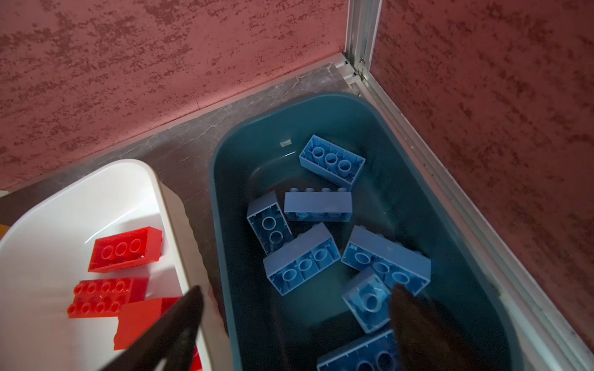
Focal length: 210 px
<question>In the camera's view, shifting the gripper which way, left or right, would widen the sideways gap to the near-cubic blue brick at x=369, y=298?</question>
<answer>Left.</answer>
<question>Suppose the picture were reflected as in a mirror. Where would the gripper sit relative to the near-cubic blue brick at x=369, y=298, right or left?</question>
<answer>Right.</answer>
